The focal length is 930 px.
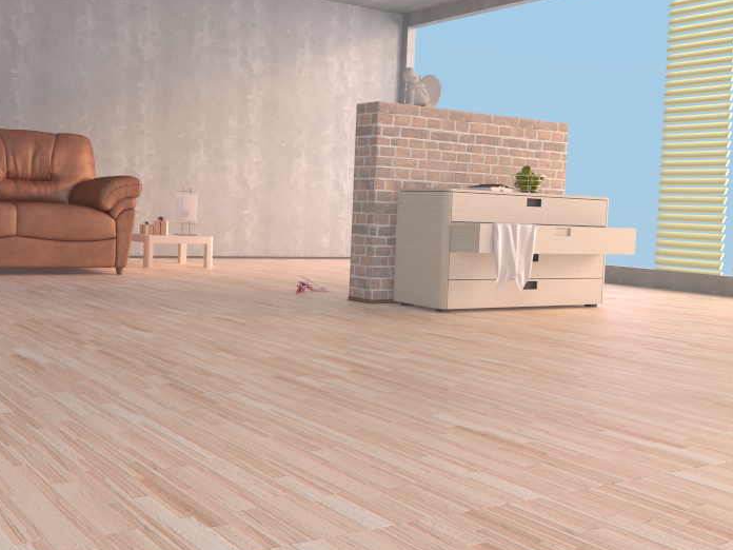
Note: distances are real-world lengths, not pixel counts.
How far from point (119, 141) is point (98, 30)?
36.5 inches

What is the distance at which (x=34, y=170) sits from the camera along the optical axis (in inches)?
252

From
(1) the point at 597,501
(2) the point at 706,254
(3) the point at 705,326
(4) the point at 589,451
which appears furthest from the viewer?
(2) the point at 706,254

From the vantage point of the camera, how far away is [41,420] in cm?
203

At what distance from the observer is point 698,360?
11.1 feet

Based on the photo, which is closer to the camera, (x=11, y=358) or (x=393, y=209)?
(x=11, y=358)

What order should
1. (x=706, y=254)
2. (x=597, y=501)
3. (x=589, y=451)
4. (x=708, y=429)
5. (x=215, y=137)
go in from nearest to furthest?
1. (x=597, y=501)
2. (x=589, y=451)
3. (x=708, y=429)
4. (x=706, y=254)
5. (x=215, y=137)

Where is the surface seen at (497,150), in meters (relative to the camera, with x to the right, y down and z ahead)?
(0.75, -0.71, 5.34)

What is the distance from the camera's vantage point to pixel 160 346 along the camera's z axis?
3164mm

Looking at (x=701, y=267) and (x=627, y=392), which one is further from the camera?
(x=701, y=267)

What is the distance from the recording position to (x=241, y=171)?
8480mm

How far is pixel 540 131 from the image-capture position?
553 centimetres

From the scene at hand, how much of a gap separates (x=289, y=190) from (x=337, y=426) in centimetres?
680

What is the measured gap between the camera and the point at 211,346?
322 centimetres

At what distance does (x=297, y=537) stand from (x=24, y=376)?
1.40 m

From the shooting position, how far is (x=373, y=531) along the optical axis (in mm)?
1438

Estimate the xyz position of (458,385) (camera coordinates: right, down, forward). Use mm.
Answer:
(263, 315, 2698)

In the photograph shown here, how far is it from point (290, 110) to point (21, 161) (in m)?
3.00

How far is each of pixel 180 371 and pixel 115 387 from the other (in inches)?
11.7

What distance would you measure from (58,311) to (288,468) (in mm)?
2543

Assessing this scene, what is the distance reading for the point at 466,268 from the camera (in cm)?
467

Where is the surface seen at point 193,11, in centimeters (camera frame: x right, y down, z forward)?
(-152, -231, 808)

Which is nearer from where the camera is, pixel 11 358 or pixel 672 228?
pixel 11 358
